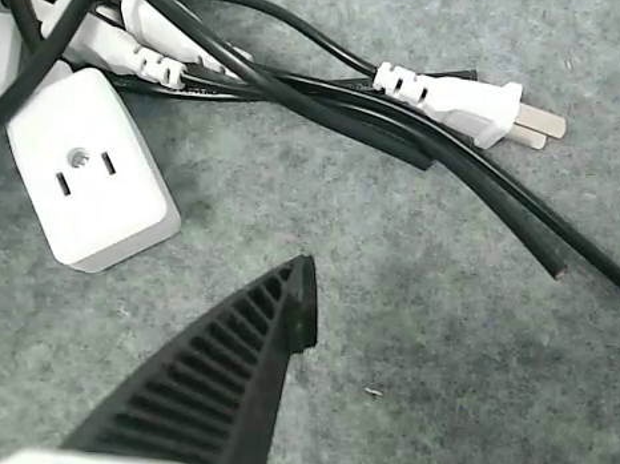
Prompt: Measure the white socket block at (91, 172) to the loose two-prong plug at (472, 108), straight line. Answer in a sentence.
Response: As the crow flies, the white socket block at (91, 172) to the loose two-prong plug at (472, 108) is 0.102 m.

